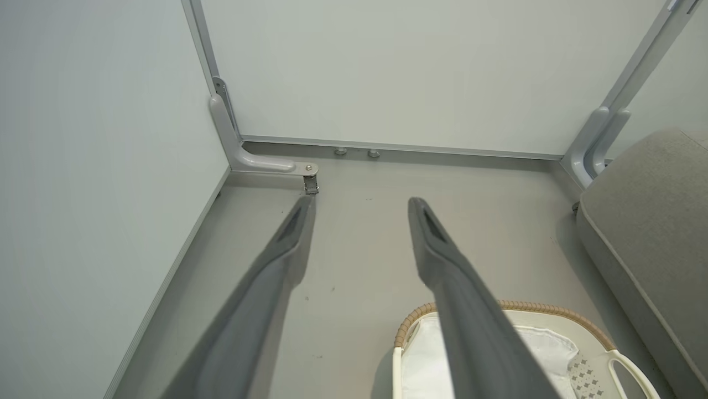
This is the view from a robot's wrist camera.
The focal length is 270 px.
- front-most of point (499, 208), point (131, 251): Point (131, 251)
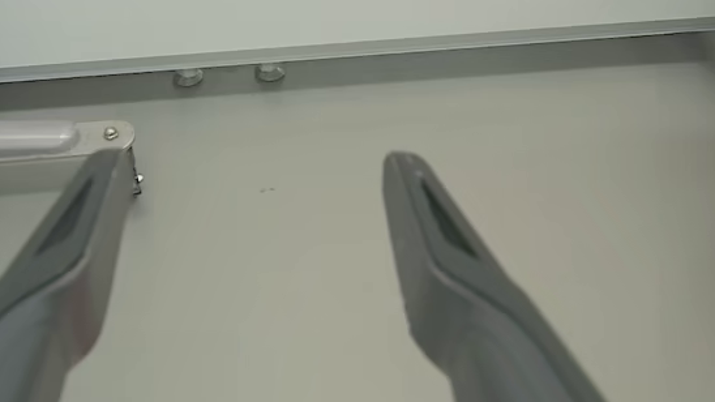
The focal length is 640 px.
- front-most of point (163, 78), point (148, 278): Point (148, 278)
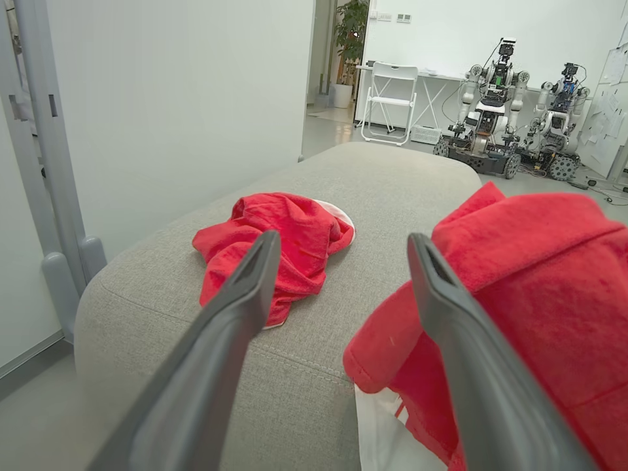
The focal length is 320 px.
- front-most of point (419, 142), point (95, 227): Point (95, 227)
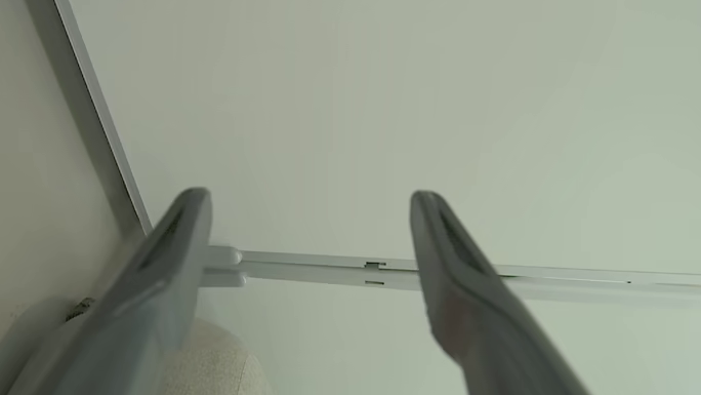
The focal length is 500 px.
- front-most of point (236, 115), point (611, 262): Point (236, 115)
